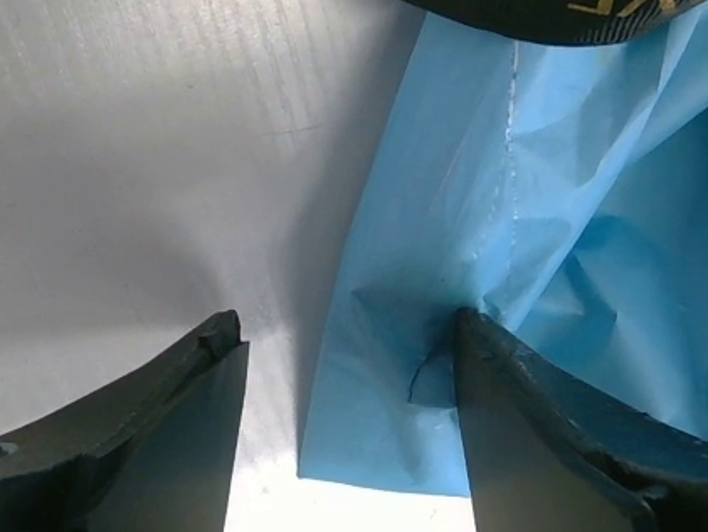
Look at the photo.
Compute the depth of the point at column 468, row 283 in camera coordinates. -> 13.7 centimetres
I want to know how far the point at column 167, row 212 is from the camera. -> 13.8 centimetres
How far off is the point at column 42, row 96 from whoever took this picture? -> 12.0 centimetres
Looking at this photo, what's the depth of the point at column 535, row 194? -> 12.8 centimetres
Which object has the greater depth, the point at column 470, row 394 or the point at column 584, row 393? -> The point at column 470, row 394
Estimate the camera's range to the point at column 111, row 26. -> 12.0 centimetres
